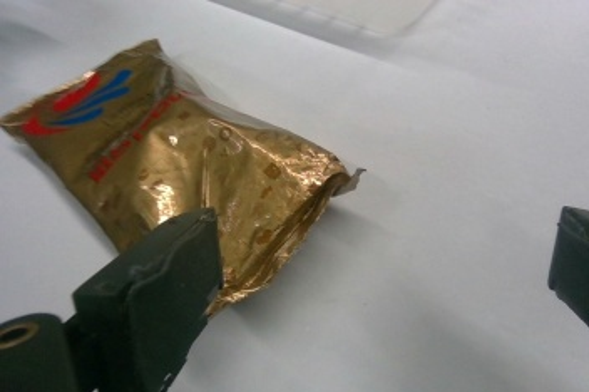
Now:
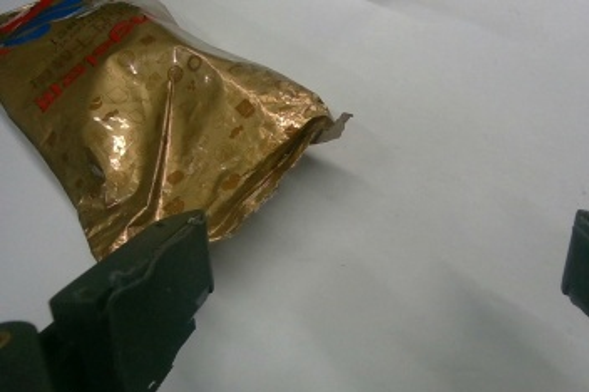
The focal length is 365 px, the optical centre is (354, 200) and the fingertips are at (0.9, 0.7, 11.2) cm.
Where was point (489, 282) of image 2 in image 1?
[495, 312]
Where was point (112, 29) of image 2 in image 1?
[152, 107]
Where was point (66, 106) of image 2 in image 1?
[116, 177]
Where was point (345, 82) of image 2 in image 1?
[355, 135]
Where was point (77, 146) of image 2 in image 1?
[128, 213]
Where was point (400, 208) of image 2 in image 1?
[413, 249]
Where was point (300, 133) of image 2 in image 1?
[321, 189]
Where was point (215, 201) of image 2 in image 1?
[251, 255]
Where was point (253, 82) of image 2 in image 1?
[278, 147]
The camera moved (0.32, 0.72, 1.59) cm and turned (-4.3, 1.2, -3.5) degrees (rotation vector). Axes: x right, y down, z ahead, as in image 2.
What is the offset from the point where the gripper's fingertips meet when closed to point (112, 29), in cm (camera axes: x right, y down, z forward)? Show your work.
In image 1: (152, 107)
Lens distortion: small
Without the rotation = (152, 107) rotated by (4.3, -1.2, 3.5) degrees = (144, 63)
Disparity in y = 63 - 29 = 34 px
Pixels from centre = 63 - 200 = -137 px
Depth = (focal length · move down - pixels from centre · move ahead) / disparity = (365 · 0.72 - (-137) · 1.59) / 34 = (262.8 - (-217.83)) / 34 = 480.63 / 34 = 14.1 cm
Right of the camera = (x - centre x) · depth / focal length = (112 - 354) · 14.1 / 365 = -9.3 cm
Down from the camera = (y - centre y) · depth / focal length = (29 - 200) · 14.1 / 365 = -6.6 cm
From the fingertips = (right, down, depth) - fingertips = (-9.3, -6.6, 14.1) - (0.9, 0.7, 11.2) = (-10.2, -7.3, 2.9) cm
Would closing now pinch that exact spot? no
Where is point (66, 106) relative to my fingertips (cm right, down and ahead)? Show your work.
In image 1: (116, 177)
Lens distortion: small
Without the rotation = (116, 177) rotated by (4.3, -1.2, 3.5) degrees = (105, 134)
Disparity in x = 105 - 66 = 39 px
Pixels from centre = 105 - 354 = -249 px
Depth = (focal length · move right - pixels from centre · move ahead) / disparity = (365 · 0.32 - (-249) · 1.59) / 39 = (116.8 - (-395.91)) / 39 = 512.71 / 39 = 13.1 cm
Right of the camera = (x - centre x) · depth / focal length = (66 - 354) · 13.1 / 365 = -10.3 cm
Down from the camera = (y - centre y) · depth / focal length = (106 - 200) · 13.1 / 365 = -3.4 cm
From the fingertips = (right, down, depth) - fingertips = (-10.3, -3.4, 13.1) - (0.9, 0.7, 11.2) = (-11.2, -4.1, 1.9) cm
Would closing now pinch that exact spot? no
